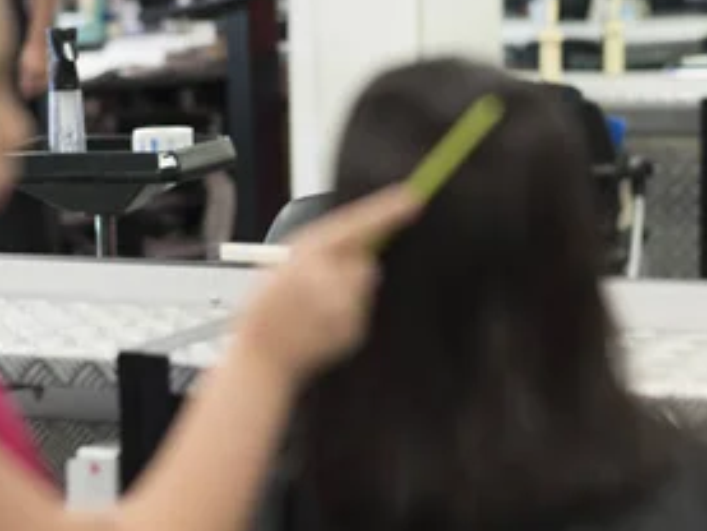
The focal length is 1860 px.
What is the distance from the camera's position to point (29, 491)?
998 mm

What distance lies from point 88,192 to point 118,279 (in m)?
0.29

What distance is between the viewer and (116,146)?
2.80m

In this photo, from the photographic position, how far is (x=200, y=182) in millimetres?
2850

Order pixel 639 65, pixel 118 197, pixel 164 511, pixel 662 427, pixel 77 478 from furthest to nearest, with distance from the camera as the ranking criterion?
pixel 639 65, pixel 118 197, pixel 77 478, pixel 662 427, pixel 164 511

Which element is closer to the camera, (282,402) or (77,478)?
(282,402)

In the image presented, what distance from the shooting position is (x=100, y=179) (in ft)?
8.90

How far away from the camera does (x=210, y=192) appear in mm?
2850

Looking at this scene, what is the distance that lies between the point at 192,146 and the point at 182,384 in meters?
1.23

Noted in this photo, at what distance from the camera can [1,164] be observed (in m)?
1.07

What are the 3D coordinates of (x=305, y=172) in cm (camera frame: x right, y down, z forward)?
(-8, -15, 293)

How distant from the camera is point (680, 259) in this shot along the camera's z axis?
2649 mm

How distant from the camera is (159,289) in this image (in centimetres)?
241

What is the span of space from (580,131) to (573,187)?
130mm

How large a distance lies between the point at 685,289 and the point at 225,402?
128 centimetres

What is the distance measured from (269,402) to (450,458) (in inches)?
5.3

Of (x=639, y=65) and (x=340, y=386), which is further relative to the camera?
(x=639, y=65)

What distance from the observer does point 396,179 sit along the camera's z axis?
3.80 ft

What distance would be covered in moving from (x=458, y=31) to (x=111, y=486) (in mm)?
1540

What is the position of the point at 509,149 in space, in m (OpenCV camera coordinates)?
(0.10, -0.07, 1.13)

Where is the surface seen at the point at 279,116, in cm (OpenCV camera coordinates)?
(-12, -25, 309)

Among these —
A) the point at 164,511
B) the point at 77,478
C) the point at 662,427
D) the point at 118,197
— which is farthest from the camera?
the point at 118,197

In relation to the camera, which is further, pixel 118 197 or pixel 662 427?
pixel 118 197
